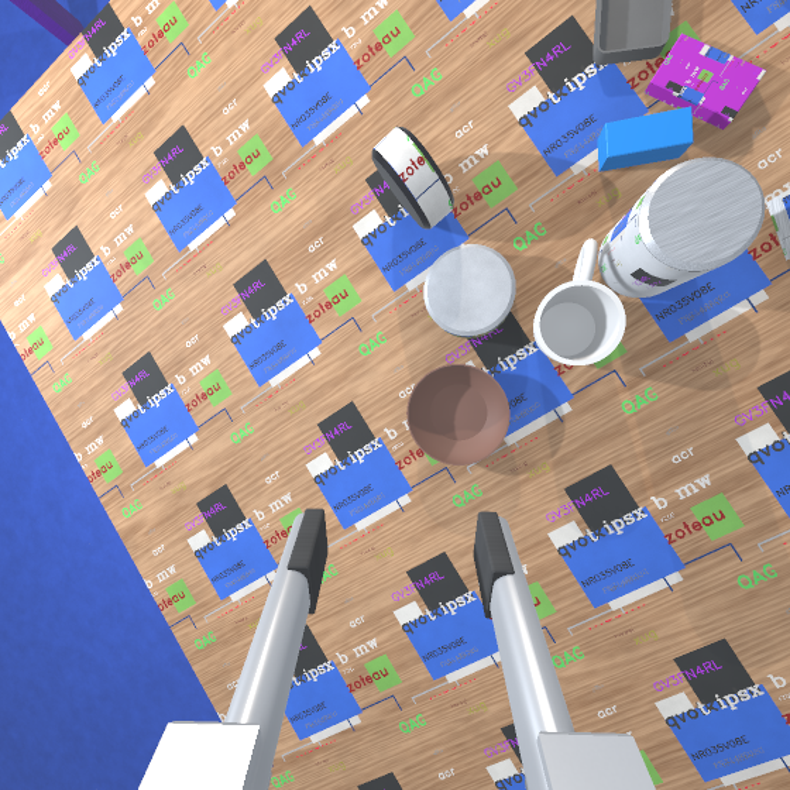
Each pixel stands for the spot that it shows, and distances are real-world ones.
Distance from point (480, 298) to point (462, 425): 13 cm
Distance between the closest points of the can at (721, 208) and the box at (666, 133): 5 cm
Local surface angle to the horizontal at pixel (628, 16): 0°
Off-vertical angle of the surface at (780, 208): 0°
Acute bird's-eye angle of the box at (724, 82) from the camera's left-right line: 32°
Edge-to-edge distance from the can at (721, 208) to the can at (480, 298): 8 cm
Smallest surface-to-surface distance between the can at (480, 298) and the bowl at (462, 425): 3 cm
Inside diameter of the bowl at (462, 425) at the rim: 10 cm
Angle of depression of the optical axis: 77°
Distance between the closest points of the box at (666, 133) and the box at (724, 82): 1 cm
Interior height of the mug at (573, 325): 5 cm
